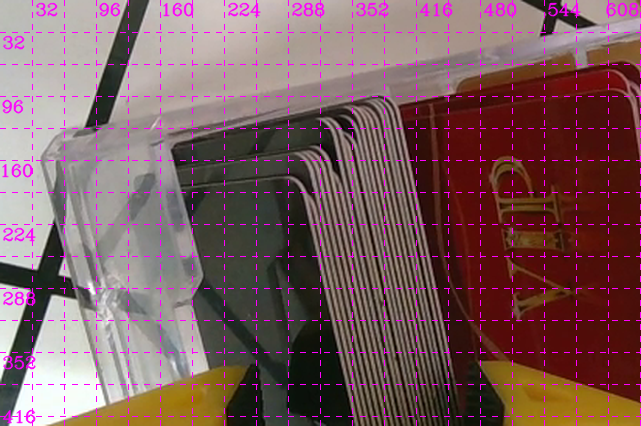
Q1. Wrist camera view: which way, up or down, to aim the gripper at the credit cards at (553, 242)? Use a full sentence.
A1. Aiming the end effector at the credit cards at (553, 242) requires, in the camera image, a move up.

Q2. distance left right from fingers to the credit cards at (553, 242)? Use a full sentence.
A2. Relative to the jaws, the side-to-side position of the credit cards at (553, 242) is 3.0 cm right.

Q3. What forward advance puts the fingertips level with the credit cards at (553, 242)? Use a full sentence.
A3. Looking down the gripper's axis, the fingertips are behind the credit cards at (553, 242) by 1.3 cm.

